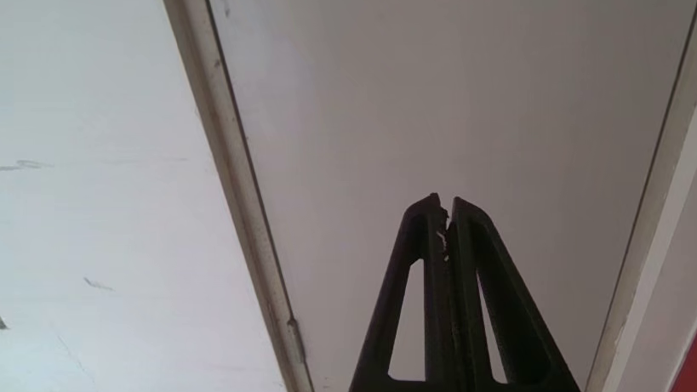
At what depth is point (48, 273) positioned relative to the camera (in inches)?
37.13

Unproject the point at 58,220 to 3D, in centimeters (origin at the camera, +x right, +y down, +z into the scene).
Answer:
(-43.3, 3.9, 86.8)

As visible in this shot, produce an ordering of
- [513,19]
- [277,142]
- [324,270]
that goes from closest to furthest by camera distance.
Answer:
[513,19] < [277,142] < [324,270]

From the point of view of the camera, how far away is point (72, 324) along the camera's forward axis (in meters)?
1.03

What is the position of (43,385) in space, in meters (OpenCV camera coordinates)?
(-0.627, 0.394, 1.167)

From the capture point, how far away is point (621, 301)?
948mm

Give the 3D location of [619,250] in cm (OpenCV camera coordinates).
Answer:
(44.4, 8.8, 86.7)

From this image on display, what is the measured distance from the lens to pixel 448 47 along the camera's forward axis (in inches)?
26.29

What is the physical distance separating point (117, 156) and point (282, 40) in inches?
11.38

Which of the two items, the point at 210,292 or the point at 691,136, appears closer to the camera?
the point at 691,136

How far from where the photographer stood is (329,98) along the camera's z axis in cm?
72.6

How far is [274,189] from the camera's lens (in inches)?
32.66

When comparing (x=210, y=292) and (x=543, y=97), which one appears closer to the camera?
(x=543, y=97)

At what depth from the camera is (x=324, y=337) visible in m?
1.06

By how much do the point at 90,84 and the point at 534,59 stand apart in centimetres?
54.2

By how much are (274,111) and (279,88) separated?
0.04 metres

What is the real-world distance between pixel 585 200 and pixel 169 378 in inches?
34.10

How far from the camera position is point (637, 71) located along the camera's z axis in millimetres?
665

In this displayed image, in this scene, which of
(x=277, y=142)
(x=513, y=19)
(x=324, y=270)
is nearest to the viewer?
(x=513, y=19)

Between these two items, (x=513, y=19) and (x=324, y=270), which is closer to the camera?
(x=513, y=19)

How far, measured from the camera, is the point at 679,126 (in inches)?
27.77

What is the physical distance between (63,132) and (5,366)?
2.063 feet

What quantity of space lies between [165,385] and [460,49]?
0.90 meters
